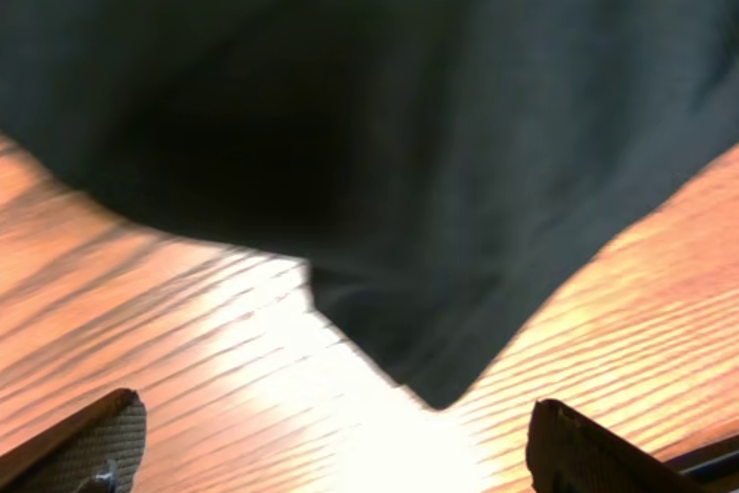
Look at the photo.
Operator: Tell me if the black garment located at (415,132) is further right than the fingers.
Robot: Yes
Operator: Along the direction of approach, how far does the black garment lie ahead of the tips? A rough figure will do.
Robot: Around 0.05m
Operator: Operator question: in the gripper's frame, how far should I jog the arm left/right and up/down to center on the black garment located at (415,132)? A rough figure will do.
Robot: Right by 0.02m / up by 0.04m
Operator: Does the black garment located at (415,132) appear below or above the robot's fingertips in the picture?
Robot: Above
